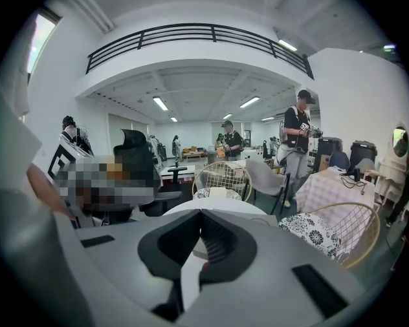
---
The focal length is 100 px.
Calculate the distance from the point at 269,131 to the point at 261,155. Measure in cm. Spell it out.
one hundred ninety-five centimetres

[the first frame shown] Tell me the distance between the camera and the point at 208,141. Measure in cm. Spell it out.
five hundred thirty-seven centimetres

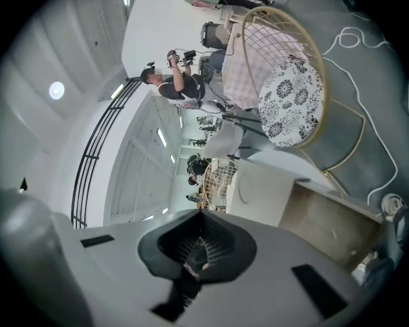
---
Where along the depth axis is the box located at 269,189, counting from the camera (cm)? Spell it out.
fifteen centimetres

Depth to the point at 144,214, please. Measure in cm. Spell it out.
three hundred eight centimetres

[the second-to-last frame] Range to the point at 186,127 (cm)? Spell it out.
five hundred seventeen centimetres

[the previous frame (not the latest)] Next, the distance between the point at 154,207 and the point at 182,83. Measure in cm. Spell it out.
two hundred ninety-six centimetres

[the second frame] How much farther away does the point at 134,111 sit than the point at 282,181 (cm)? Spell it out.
one hundred sixty-nine centimetres

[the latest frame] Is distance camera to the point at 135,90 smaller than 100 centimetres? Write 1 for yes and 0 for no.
0

